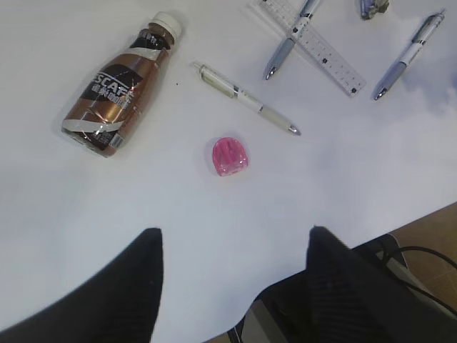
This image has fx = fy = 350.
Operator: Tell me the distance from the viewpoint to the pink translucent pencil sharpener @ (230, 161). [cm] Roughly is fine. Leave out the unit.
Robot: 39
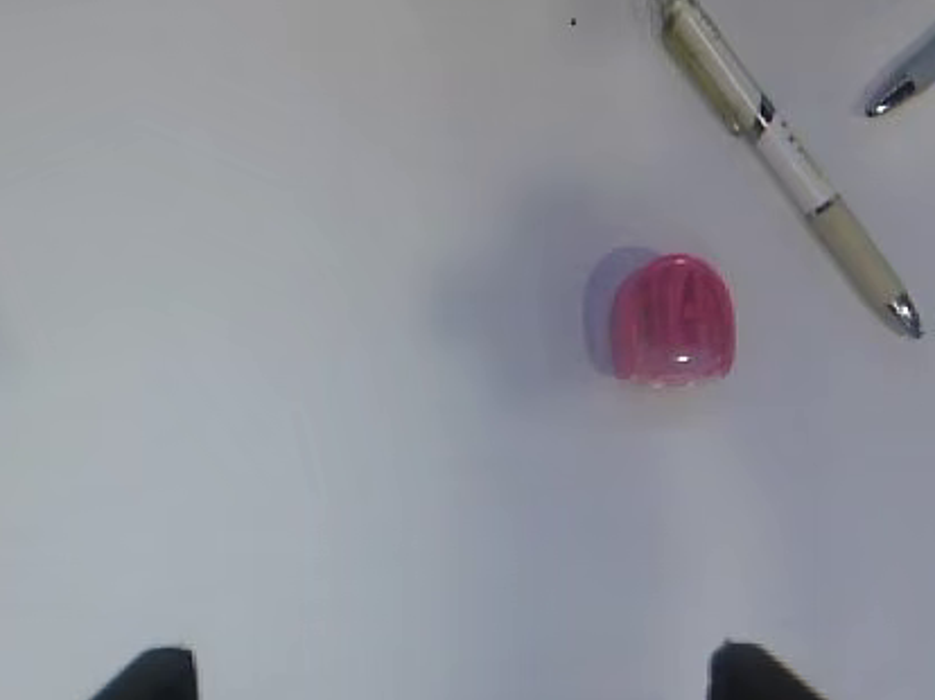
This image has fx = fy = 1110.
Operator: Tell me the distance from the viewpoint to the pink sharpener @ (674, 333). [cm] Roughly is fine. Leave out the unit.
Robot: 35
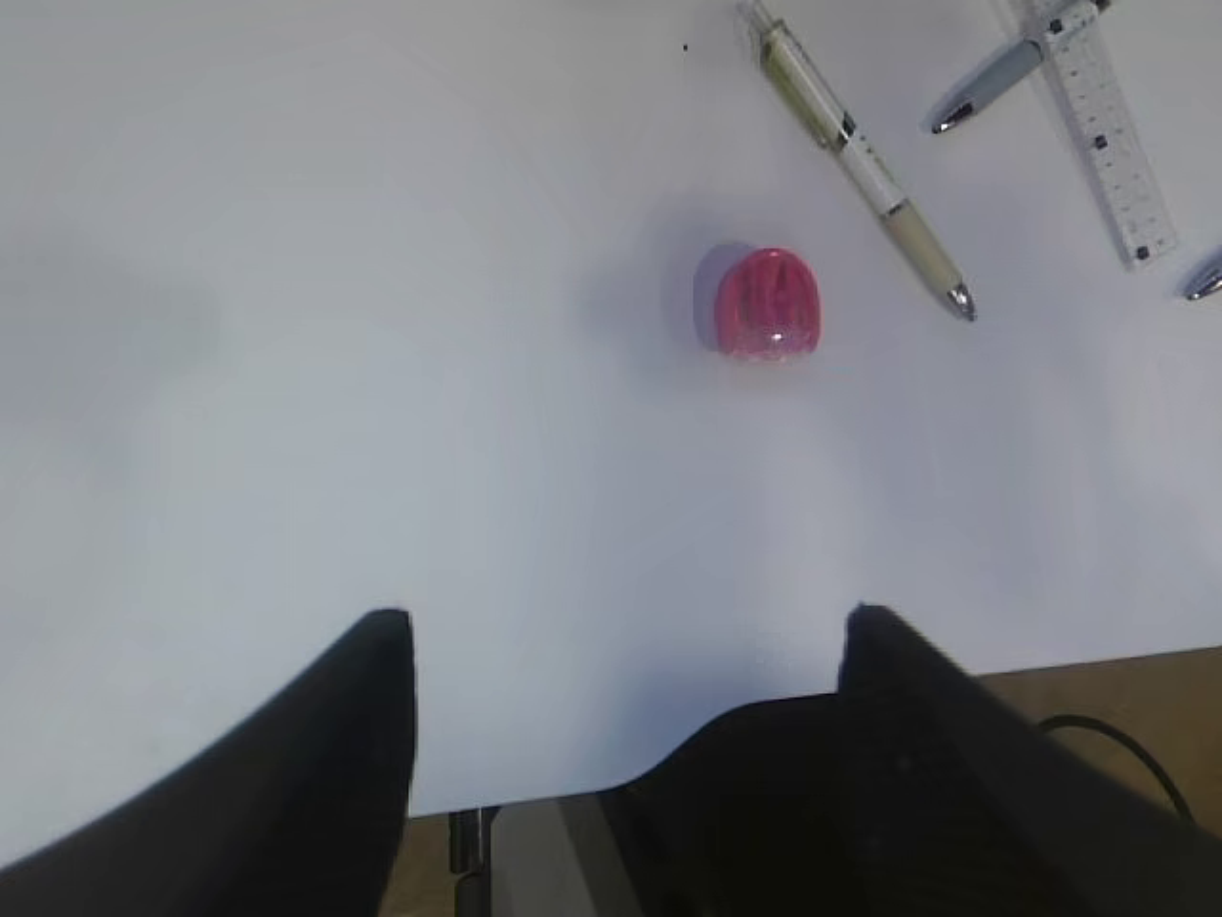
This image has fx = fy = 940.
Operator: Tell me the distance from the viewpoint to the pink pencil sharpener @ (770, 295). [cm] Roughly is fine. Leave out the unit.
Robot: 35
